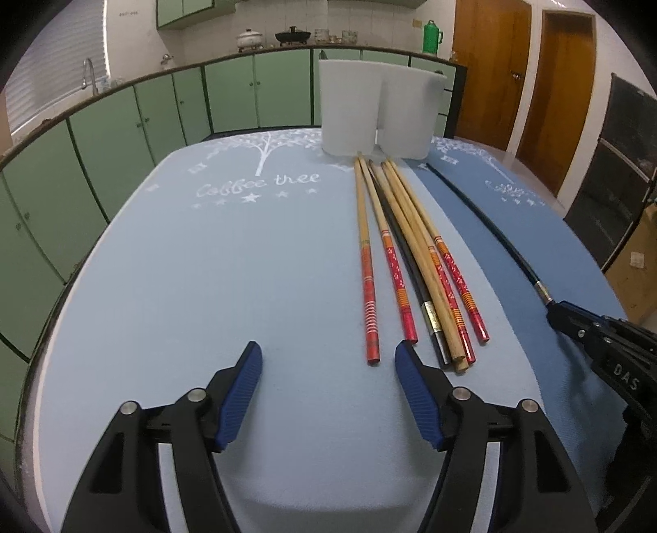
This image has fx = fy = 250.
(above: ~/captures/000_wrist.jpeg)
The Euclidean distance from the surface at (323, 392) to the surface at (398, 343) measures 4.8cm.
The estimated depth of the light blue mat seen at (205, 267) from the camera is 16.3cm.
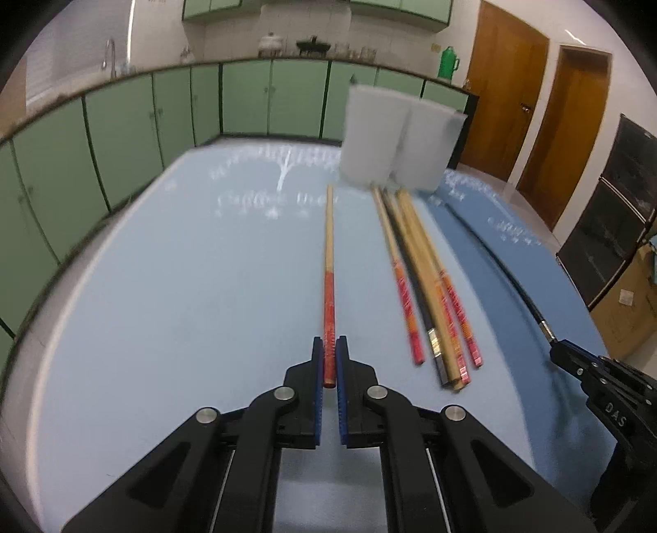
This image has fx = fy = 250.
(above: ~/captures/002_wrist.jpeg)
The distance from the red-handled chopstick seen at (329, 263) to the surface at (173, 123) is 180.3cm.
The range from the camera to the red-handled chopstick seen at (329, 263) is 19.1cm.
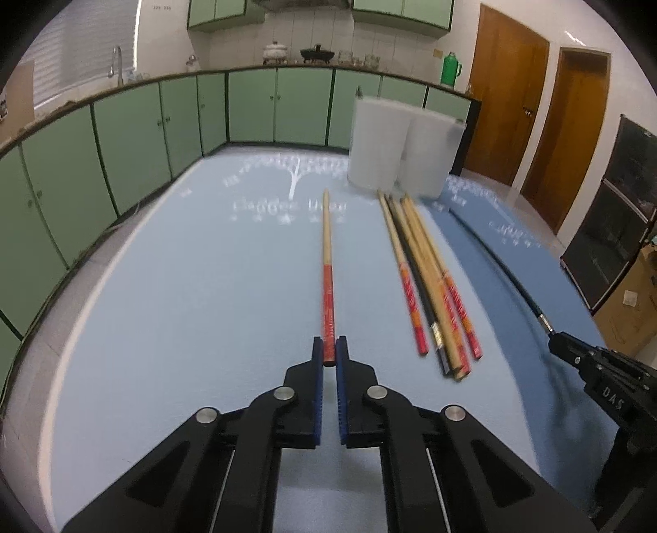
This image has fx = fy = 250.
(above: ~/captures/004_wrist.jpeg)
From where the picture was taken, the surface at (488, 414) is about 12.7cm away.
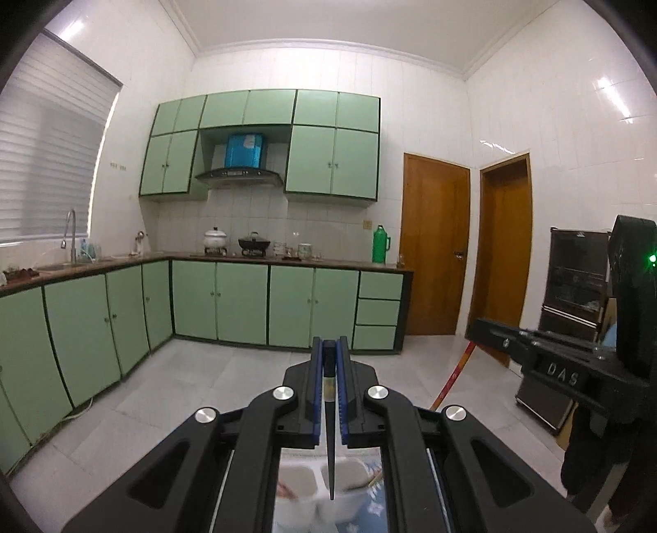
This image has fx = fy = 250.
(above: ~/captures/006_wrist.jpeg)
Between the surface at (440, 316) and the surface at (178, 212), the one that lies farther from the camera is the surface at (440, 316).
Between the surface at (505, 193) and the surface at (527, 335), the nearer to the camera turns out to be the surface at (527, 335).
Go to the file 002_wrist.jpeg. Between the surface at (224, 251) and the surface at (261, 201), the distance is 8.2cm.
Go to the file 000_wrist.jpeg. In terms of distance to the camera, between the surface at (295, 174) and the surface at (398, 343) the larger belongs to the surface at (295, 174).
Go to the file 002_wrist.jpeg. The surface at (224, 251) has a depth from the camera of 19.4cm.
